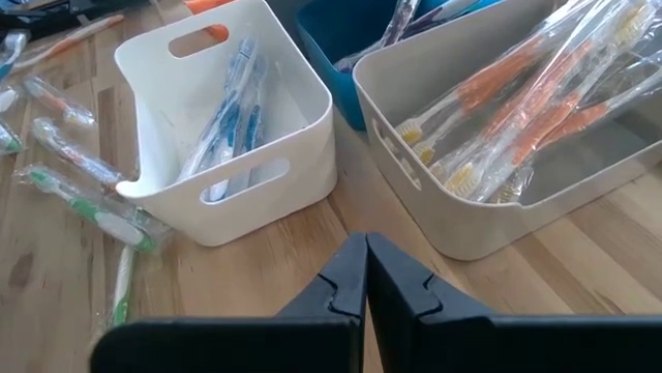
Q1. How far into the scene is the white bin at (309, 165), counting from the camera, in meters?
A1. The white bin at (309, 165) sits about 0.218 meters away.

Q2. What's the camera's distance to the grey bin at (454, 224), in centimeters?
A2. About 17.8 centimeters from the camera.

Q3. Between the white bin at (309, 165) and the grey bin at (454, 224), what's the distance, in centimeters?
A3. Straight line: 9.6 centimeters.

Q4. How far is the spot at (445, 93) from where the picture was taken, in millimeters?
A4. It's about 252 millimeters away.

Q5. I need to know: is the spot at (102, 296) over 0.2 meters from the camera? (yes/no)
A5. yes

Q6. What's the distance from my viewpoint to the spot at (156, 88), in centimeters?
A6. Depth: 31.3 centimeters.

